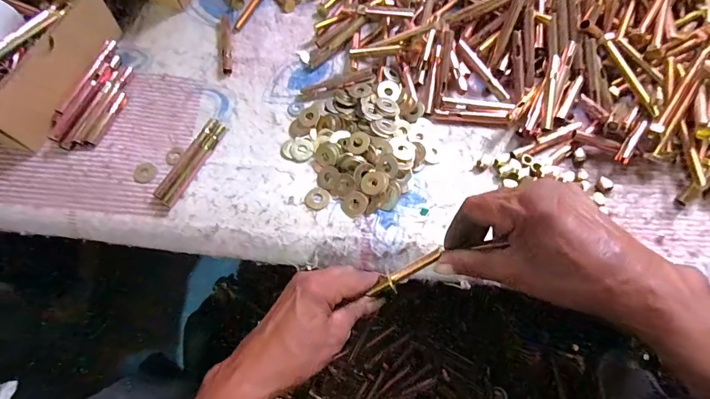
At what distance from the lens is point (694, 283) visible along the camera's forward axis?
23.1 centimetres

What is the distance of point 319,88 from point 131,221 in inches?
9.69

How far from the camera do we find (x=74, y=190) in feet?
1.320

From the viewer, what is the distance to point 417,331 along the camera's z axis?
56.7 centimetres

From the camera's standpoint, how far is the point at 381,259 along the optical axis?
1.251ft

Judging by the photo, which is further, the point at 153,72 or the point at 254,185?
the point at 153,72

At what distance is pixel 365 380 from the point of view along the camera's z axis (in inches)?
22.10

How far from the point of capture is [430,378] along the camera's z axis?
54.2 cm

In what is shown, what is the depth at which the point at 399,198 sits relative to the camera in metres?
0.397

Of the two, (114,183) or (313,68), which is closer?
(114,183)

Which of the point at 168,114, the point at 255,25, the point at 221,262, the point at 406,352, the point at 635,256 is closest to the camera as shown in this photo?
the point at 635,256

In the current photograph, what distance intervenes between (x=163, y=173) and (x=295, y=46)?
21.6 centimetres

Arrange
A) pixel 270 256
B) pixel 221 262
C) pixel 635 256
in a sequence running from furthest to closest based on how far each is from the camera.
pixel 221 262 > pixel 270 256 > pixel 635 256

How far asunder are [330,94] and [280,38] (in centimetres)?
10.5

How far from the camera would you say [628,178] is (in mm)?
404

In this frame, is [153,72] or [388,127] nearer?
[388,127]

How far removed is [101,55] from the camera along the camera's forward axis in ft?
1.463

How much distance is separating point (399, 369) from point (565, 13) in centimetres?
49.2

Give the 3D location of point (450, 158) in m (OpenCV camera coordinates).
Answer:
(0.103, -0.045, 0.421)

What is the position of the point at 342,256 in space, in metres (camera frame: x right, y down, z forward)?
(-0.013, 0.056, 0.385)

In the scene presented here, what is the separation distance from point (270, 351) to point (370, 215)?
163 mm

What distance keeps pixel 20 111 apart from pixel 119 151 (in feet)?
0.307

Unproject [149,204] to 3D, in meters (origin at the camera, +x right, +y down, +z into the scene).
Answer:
(-0.209, 0.005, 0.397)
